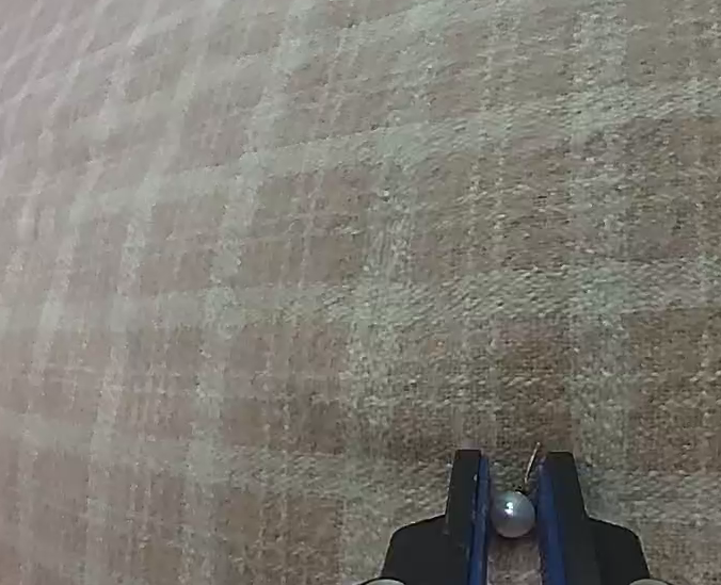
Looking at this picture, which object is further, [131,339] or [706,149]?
[131,339]

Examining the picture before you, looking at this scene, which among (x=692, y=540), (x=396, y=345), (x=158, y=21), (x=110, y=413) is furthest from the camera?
(x=158, y=21)

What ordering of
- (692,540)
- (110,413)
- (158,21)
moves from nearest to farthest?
(692,540) < (110,413) < (158,21)

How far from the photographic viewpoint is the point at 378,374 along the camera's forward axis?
0.14 m

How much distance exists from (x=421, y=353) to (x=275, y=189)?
66mm

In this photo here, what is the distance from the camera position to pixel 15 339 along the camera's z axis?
23.3cm

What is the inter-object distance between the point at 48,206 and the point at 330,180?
5.78 inches

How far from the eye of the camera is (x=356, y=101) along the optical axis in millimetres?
170

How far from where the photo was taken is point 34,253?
24.3 centimetres

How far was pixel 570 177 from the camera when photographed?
0.424 feet

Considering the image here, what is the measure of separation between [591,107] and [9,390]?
8.79 inches

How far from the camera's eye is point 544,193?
0.432 feet

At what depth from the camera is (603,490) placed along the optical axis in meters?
0.11

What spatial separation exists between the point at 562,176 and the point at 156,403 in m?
0.12

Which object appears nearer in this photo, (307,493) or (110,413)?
(307,493)

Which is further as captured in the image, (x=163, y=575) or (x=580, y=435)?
(x=163, y=575)

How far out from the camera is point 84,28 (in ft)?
0.96

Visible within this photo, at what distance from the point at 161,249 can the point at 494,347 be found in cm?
11.2

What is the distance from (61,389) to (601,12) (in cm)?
19.8

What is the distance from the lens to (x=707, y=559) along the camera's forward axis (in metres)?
0.10

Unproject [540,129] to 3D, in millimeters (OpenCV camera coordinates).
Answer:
(38, -36, 136)

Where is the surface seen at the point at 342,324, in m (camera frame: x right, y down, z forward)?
(-0.004, 0.007, 0.149)

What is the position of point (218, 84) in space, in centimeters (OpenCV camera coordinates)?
(-4.9, -6.8, 20.8)
